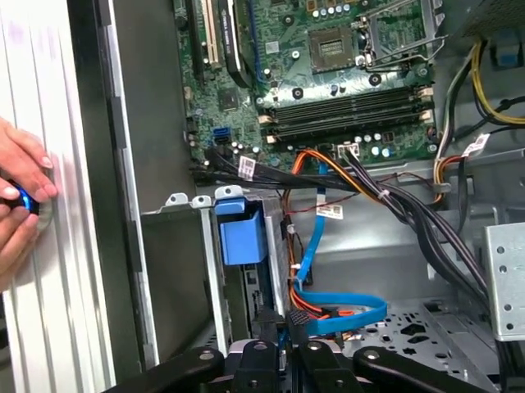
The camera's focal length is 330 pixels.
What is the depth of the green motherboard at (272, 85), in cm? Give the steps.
Actual size ≈ 24.5 cm
Endpoints: (184, 85), (431, 85)
Size in the image = 431 - 184 = 247 px
Distance = focal length * actual size / size in the image = 330 * 24.5 / 247 = 32.7 cm
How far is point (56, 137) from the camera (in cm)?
40.4
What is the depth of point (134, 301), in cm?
19.5
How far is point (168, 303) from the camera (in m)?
0.257
